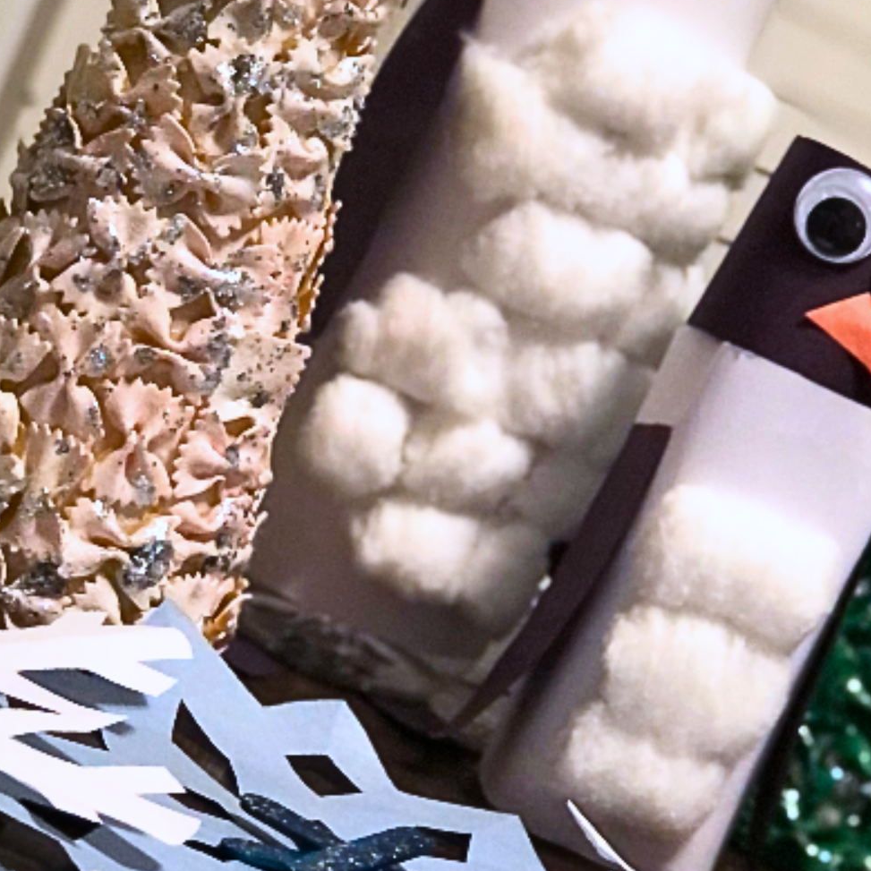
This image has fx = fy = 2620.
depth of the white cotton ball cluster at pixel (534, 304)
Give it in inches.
20.9

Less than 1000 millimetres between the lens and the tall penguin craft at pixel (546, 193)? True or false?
true

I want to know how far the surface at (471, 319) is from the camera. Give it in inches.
21.0

